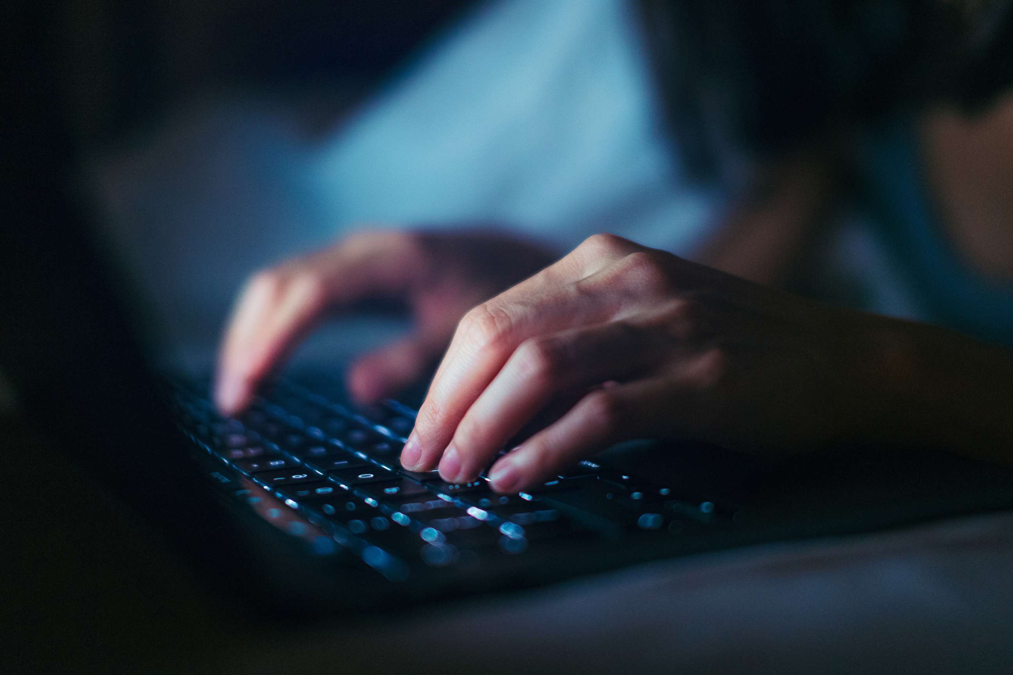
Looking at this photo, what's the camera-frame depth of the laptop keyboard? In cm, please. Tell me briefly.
Close to 33.1 centimeters.
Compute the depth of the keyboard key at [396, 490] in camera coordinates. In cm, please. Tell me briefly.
Depth: 34.9 centimeters.
